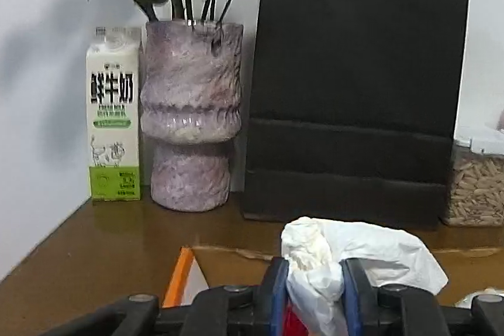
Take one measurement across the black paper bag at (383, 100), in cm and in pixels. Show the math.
Actual size ≈ 25.5 cm
Endpoints: (251, 86), (458, 108)
Size in the image = √((458 − 251)² + (108 − 86)²) = 208 px
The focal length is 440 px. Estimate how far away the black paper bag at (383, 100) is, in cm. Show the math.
Distance from the camera = focal length × actual size / size in the image = 440 × 25.5 / 208 = 53.9 cm
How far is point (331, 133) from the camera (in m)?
0.533
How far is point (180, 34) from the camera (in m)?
0.480
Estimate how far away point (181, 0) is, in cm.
47.2
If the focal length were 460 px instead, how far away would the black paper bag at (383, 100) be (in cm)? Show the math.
Distance from the camera = focal length × actual size / size in the image = 460 × 25.5 / 208 = 56.4 cm
